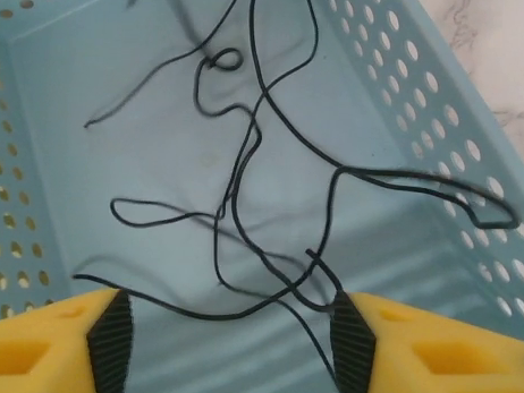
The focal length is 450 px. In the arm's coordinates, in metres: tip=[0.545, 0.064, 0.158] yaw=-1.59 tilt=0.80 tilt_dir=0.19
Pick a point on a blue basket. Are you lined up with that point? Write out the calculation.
Blue basket: pixel (22, 39)
Going straight down, the gripper lands at: (290, 299)
Offset right in the image ≈ -0.163 m
Offset up in the image ≈ 0.156 m
Image right, in the arm's axes = (cos(yaw), sin(yaw)) = (cos(-1.59), sin(-1.59)) = (-0.019, -1.000)
Image up, in the arm's axes = (-sin(yaw), cos(yaw)) = (1.000, -0.019)
Move = offset right · image right + offset up · image up = -0.163 · (-0.019, -1.000) + 0.156 · (1.000, -0.019) = (0.159, 0.160) m
Target = tip + move = (0.545, 0.064) + (0.159, 0.160) = (0.704, 0.224) m
Length of the move = √(0.159² + 0.160²) = 0.226 m
Lined up (within 0.02 m)? 0.226 ≥ 0.02, so no
